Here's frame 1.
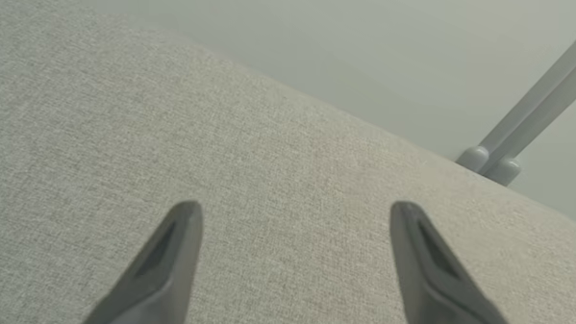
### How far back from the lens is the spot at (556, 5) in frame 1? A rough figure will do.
61cm

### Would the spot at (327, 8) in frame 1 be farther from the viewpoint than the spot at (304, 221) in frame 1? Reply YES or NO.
YES

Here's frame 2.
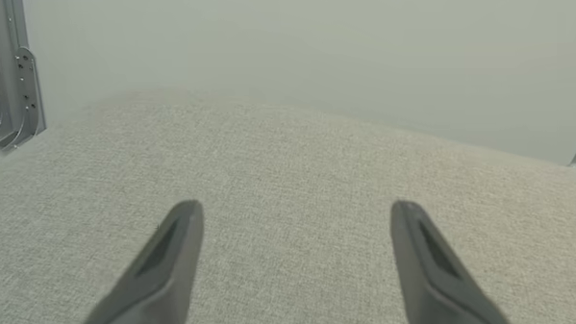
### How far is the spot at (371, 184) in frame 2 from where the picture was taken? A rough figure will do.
36cm

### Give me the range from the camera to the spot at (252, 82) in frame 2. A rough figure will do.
80cm

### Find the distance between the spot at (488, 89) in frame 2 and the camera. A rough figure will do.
75cm

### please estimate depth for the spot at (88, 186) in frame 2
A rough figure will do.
33cm

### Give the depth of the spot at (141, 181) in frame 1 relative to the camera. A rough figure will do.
25cm

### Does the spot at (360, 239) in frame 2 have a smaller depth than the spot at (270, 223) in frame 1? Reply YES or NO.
NO

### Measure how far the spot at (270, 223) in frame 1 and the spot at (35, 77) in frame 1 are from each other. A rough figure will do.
16cm

